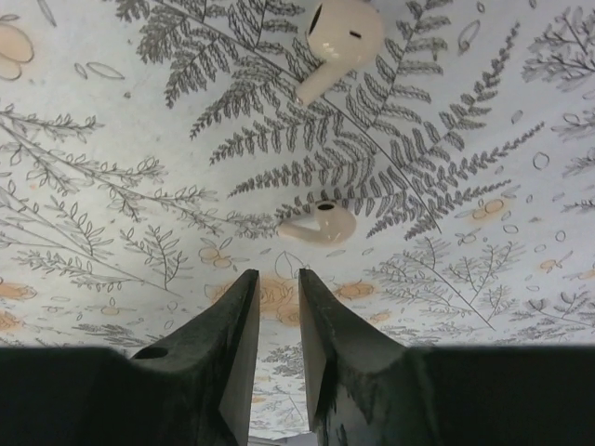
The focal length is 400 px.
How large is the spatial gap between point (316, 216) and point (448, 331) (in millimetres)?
180

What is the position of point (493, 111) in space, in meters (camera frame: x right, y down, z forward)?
(0.064, -0.036, 0.133)

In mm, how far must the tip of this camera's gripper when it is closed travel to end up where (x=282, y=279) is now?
55

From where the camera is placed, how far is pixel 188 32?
0.329ft

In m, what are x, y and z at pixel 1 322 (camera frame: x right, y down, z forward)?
(-0.161, 0.054, 0.209)

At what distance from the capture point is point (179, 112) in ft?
0.389

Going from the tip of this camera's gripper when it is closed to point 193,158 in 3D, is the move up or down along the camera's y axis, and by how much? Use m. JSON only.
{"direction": "up", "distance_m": 0.042}

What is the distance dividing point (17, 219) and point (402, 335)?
242mm

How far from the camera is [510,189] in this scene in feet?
0.547

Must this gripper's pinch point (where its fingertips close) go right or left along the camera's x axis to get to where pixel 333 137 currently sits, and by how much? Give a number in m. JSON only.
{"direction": "right", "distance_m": 0.019}

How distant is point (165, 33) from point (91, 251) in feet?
0.345

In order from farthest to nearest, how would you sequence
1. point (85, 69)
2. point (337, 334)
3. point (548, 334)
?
point (548, 334) → point (85, 69) → point (337, 334)

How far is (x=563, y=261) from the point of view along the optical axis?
0.223 metres

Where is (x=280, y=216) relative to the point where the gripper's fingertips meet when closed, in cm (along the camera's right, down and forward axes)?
(0.0, -2.2, 1.5)

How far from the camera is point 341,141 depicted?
136mm

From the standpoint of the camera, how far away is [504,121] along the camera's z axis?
137mm

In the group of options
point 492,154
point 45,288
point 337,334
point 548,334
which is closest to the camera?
point 337,334

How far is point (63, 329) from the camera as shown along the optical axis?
22.2 cm

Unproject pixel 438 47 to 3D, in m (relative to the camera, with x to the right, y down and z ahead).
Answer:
(0.039, -0.048, 0.113)

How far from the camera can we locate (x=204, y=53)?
105mm

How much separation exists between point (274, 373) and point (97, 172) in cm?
24.1

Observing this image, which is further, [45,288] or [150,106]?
[45,288]

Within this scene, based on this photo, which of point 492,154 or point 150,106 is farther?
point 492,154

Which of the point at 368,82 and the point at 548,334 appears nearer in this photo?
the point at 368,82

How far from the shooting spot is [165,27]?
3.88 inches

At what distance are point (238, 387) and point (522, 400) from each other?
0.221 feet

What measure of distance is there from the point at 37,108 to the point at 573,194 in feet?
0.666
